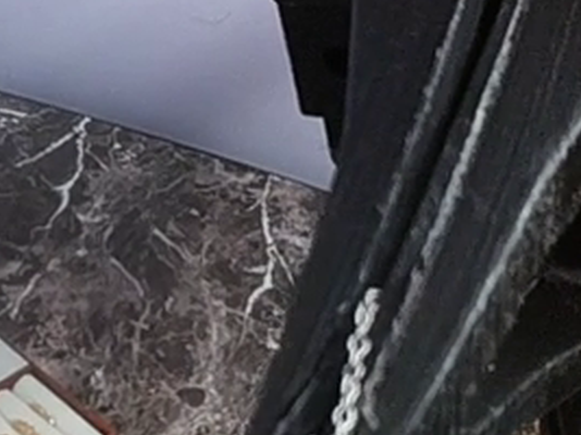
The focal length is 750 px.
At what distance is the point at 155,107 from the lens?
73.0 centimetres

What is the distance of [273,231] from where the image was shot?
0.594 metres

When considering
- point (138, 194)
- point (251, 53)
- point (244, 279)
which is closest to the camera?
point (244, 279)

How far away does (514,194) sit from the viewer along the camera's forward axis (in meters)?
0.068

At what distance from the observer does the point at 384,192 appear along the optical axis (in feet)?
0.239

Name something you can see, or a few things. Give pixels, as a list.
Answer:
- chain (340, 416)

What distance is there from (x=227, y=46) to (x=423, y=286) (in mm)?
648

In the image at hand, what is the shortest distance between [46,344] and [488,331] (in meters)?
0.392

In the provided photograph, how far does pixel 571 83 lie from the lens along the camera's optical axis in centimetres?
7.2

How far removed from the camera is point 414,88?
0.078 m

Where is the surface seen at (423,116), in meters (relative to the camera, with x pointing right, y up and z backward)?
(0.014, 0.010, -0.076)

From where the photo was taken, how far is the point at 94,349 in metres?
0.429

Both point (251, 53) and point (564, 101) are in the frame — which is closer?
point (564, 101)

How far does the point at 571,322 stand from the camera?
0.094 metres

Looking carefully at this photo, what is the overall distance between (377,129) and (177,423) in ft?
1.165

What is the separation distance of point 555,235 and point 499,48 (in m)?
0.021

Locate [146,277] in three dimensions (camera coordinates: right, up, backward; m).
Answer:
(-0.097, -0.040, -0.498)

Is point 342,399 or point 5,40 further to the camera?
point 5,40
